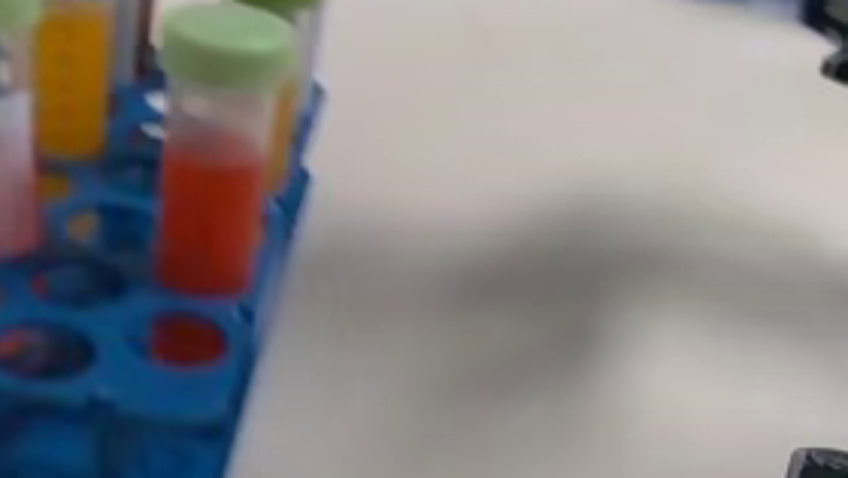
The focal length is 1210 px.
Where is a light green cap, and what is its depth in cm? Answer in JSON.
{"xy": [216, 43], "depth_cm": 30.1}
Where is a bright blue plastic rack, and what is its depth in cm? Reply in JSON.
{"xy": [83, 437], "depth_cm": 32.0}
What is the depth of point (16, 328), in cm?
31.7
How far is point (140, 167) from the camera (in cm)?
40.7
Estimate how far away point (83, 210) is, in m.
0.371
